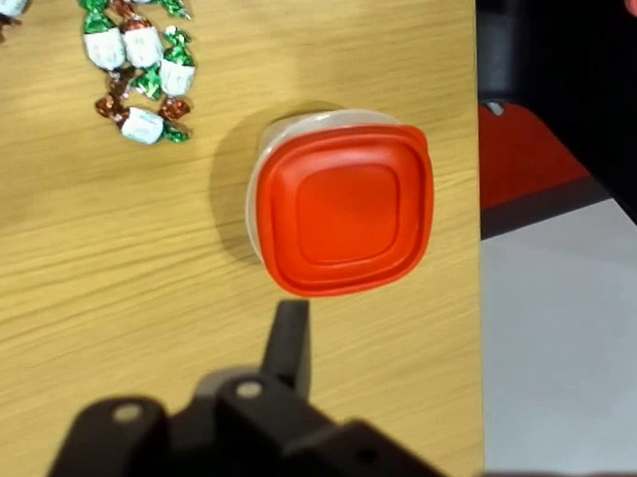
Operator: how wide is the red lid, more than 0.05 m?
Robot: yes
